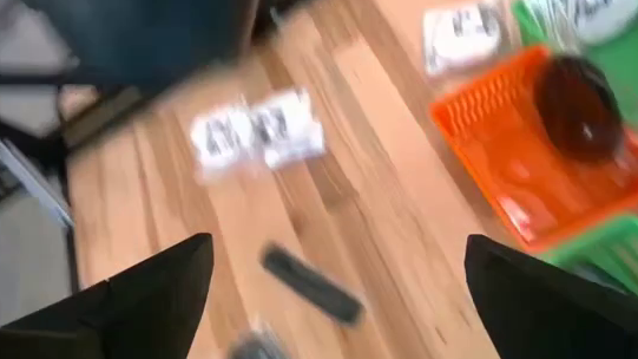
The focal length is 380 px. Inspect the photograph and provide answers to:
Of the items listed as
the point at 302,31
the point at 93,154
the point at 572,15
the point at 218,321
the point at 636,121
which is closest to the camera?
the point at 636,121

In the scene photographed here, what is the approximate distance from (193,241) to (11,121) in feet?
1.944

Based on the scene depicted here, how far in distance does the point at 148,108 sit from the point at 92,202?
0.165m

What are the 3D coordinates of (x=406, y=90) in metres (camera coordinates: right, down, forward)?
(0.098, -0.100, 0.437)

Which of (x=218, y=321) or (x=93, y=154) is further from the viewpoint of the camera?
(x=93, y=154)

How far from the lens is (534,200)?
35.6 centimetres

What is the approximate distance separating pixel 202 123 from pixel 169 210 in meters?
0.124

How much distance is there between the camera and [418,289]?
0.367m

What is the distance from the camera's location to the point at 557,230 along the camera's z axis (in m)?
0.341

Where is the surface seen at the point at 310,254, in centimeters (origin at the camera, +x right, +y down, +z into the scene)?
(-1.0, 8.1, 41.5)

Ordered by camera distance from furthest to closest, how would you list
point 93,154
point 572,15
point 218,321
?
point 93,154
point 218,321
point 572,15

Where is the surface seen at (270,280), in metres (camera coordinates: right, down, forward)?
(-0.054, 0.112, 0.421)

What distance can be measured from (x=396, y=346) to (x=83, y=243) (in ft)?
1.496

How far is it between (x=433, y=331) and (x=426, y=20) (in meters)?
0.340

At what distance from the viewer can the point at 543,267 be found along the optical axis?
85 mm

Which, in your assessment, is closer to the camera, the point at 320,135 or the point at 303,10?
the point at 320,135

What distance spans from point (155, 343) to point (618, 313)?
83mm

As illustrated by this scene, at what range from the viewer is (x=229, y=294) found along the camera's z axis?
43.2cm

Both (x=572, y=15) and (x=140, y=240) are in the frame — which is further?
(x=140, y=240)

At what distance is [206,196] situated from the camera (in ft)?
1.593

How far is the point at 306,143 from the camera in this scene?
45.3cm

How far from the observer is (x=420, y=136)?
0.414 meters

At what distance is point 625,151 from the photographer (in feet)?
0.984
